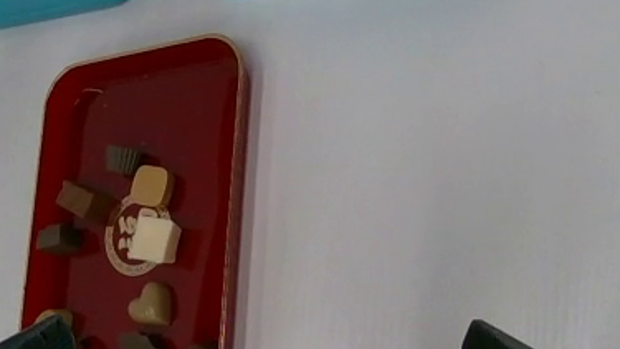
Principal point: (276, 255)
In the camera frame (x forward, y left, z up), what are the coordinates of the tan square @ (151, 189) if the origin is placed at the point where the gripper's fingertips meet? Use m.
(0.258, 0.076, 0.060)
What would the coordinates of the cream heart be in the camera's reference frame (x forward, y left, z up), in m?
(0.393, 0.076, -0.033)
